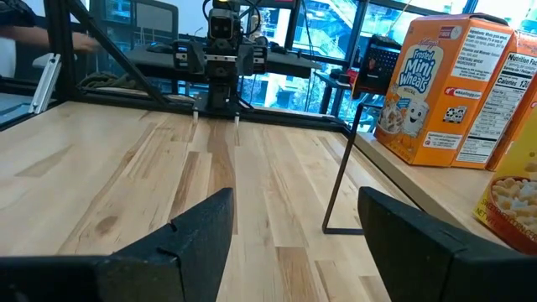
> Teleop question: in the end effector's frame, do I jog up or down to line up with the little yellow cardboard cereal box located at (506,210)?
down
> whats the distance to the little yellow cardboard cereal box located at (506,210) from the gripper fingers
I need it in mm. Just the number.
137
